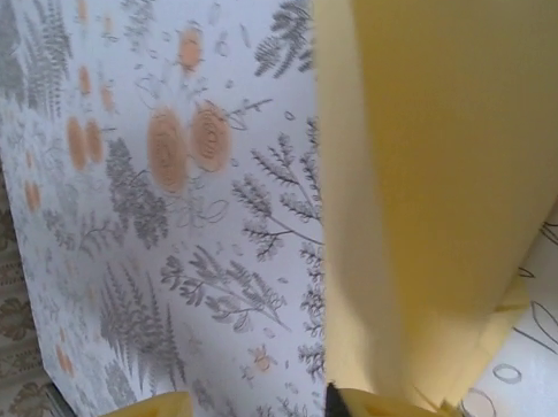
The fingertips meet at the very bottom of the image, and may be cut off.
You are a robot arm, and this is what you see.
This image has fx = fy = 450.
The paper at pixel [489, 76] — how much sideways and how much up or down to line up? (Unit: centimeters)
Answer: Right: 5.0 cm, up: 6.3 cm.
How far must the jaws travel forward to reach the level of the paper at pixel [489, 76]? (Unit: centimeters)
Answer: 3.3 cm.
